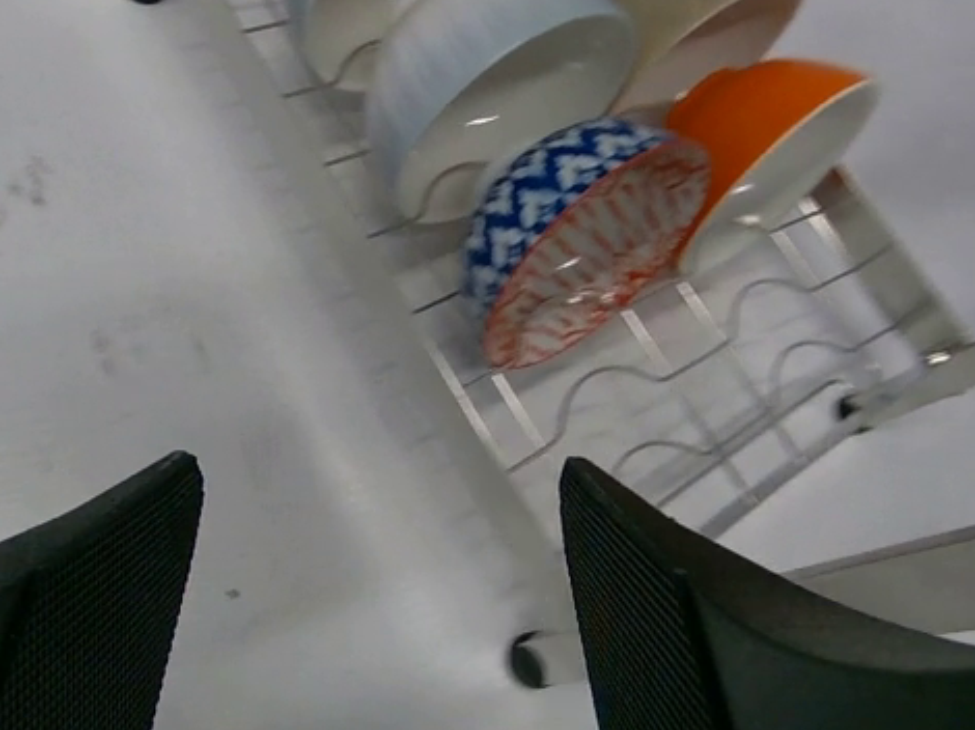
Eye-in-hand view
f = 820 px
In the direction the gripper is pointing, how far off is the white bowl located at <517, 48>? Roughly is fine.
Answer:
19cm
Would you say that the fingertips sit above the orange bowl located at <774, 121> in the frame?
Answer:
no
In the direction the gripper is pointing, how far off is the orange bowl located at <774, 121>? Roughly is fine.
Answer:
22cm
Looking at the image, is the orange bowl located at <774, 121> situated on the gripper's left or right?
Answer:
right
